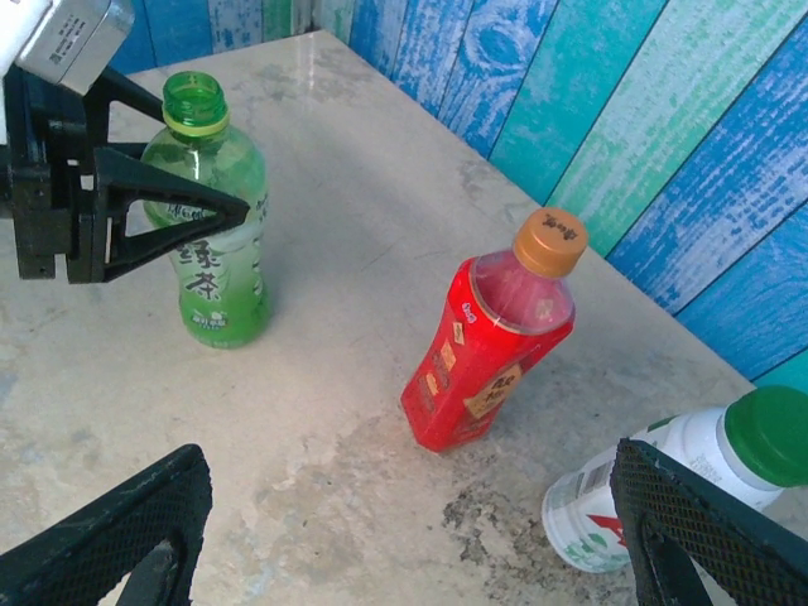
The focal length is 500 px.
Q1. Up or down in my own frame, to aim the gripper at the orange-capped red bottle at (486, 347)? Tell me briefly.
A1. Move the gripper down.

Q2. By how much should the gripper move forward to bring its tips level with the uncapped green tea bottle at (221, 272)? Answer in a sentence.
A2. Along the tool axis, the uncapped green tea bottle at (221, 272) sits beyond the tool tip by 8.7 inches.

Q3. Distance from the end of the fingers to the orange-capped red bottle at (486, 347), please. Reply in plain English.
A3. Distance from the fingertips to the orange-capped red bottle at (486, 347): 6.5 inches.

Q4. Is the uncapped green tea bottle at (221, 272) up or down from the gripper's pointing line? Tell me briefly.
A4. The gripper should go down.

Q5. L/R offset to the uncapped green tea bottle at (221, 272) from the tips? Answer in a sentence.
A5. Seen from the wrist camera, the uncapped green tea bottle at (221, 272) is offset from the fingertips by 4.9 inches left.

